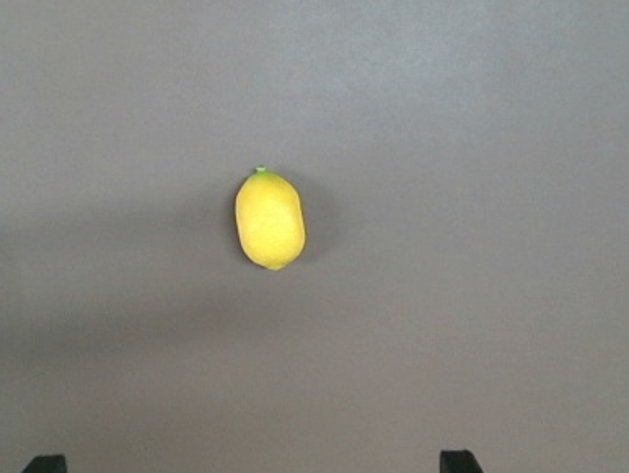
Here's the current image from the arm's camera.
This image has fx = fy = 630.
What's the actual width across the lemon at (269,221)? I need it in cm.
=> Approximately 5.7cm.
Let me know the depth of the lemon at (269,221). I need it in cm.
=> Maybe 54.0cm.
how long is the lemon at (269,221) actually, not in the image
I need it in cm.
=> Approximately 9.3cm.
